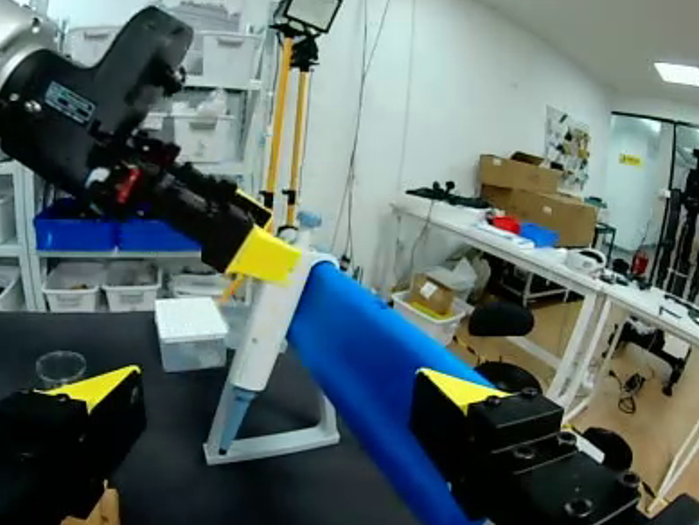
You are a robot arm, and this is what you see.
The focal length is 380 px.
<question>Which has the larger depth value, point (432, 310) or point (561, 29)?</question>
<answer>Point (561, 29) is the farther one.</answer>
<question>Is point (333, 8) located more distant from the camera compared to point (290, 216)? Return a boolean.</question>
<answer>False</answer>
<question>How far away from the viewer does point (189, 358) sit? Measure in cm.</question>
<answer>About 52 centimeters.</answer>
